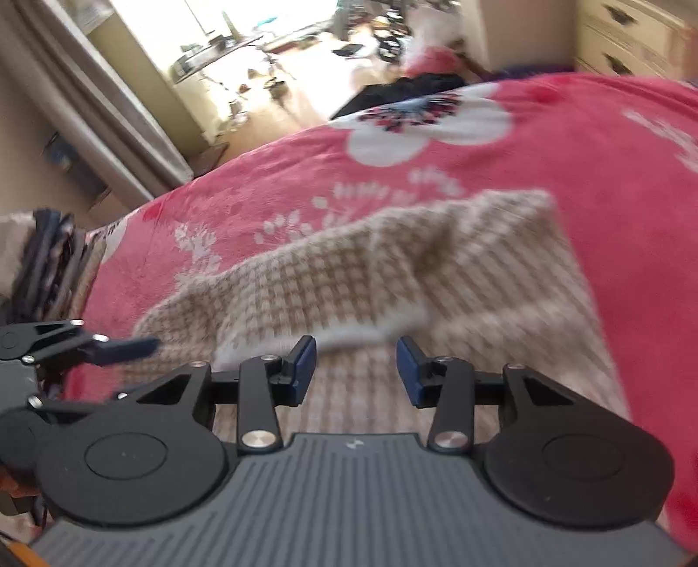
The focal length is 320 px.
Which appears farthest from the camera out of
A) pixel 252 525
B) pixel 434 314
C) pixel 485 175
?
pixel 485 175

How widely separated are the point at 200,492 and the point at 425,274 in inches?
7.45

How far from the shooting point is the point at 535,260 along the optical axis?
19.2 cm

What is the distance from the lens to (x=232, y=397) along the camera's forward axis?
0.289 feet

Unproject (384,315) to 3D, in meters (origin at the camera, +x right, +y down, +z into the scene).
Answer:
(0.017, 0.016, 0.197)

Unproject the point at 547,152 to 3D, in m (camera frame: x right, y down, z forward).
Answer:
(0.192, -0.137, 0.266)

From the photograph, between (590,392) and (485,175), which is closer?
(590,392)

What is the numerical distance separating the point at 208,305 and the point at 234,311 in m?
0.040

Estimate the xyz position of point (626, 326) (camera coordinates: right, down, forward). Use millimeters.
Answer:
(182, 26, 163)

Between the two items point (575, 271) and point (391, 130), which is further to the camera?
point (391, 130)

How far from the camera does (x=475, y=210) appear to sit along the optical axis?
0.228m

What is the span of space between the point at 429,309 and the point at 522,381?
4.53 inches

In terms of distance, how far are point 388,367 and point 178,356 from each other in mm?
186

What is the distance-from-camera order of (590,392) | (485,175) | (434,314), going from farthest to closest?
1. (485,175)
2. (434,314)
3. (590,392)

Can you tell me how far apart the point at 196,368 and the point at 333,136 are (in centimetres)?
34.1

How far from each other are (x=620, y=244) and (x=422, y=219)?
16.4 cm

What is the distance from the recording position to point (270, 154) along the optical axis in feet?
1.259

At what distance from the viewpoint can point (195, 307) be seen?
0.271 metres

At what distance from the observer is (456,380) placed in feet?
0.283

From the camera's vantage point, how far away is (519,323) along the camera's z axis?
172 millimetres

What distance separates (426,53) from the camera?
118.3 centimetres

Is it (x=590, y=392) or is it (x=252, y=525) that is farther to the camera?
(x=590, y=392)

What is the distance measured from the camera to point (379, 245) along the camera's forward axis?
0.222 metres
